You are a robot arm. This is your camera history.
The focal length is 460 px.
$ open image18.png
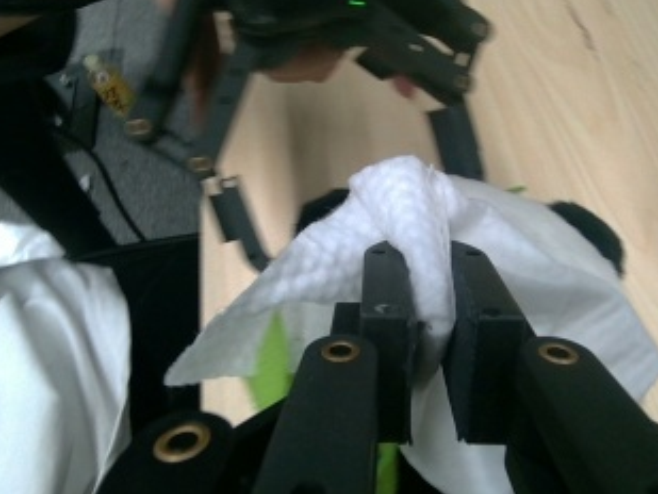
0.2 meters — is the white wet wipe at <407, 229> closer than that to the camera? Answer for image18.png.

Yes

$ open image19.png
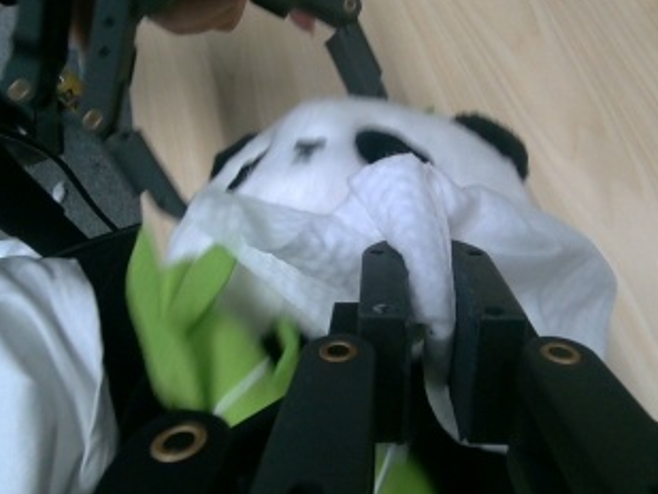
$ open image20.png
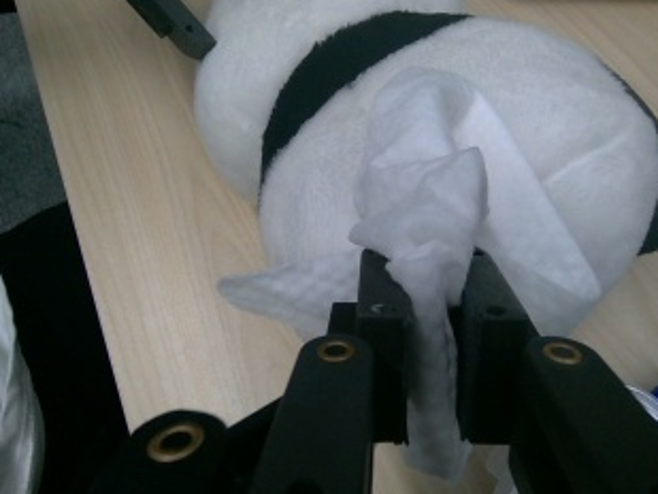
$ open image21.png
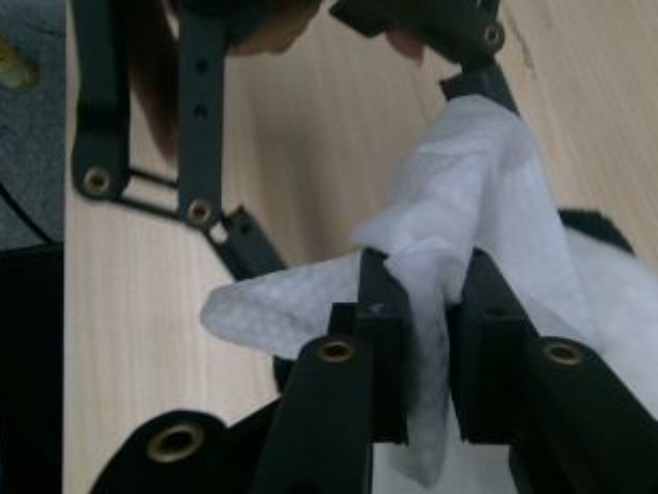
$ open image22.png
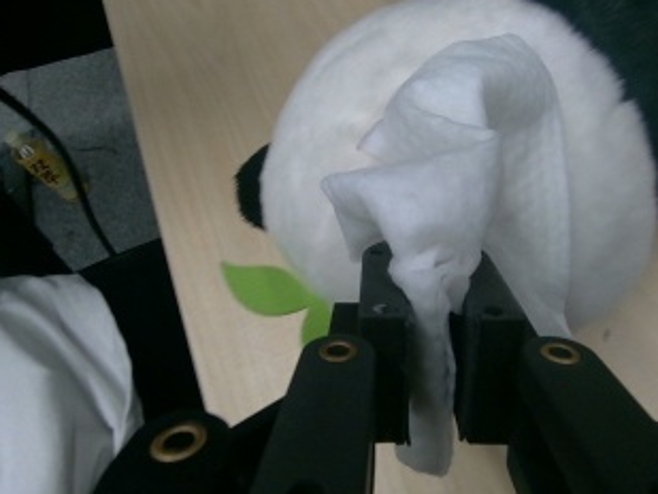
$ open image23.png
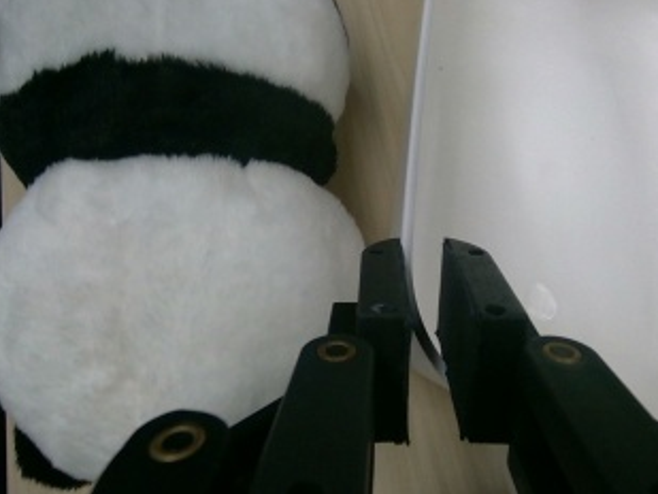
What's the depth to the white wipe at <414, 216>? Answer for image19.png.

0.102 meters

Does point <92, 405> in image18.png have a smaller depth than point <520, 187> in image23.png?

No

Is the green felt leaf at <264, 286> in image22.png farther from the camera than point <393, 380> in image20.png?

Yes

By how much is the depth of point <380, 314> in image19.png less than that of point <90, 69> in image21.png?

0.029 meters

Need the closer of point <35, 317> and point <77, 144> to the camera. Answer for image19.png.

Point <35, 317>

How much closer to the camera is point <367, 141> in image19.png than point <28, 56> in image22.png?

1.042 meters

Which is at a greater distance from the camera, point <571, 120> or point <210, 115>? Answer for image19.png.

Point <210, 115>

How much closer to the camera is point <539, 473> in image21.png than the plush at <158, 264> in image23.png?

0.080 meters

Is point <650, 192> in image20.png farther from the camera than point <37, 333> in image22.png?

No

